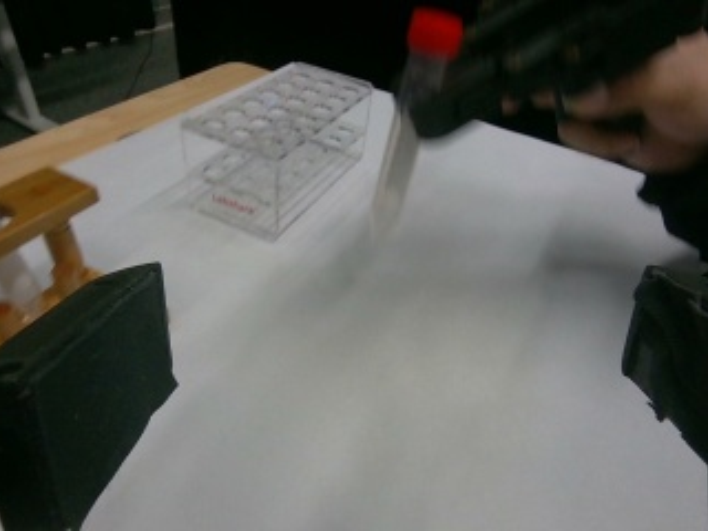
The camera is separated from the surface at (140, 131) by 0.499 metres.
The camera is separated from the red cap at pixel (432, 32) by 0.193 metres.
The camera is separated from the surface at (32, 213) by 0.221 metres.
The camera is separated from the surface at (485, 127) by 0.555 metres.
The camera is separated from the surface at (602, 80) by 0.198 metres.
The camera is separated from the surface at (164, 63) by 2.152 metres.
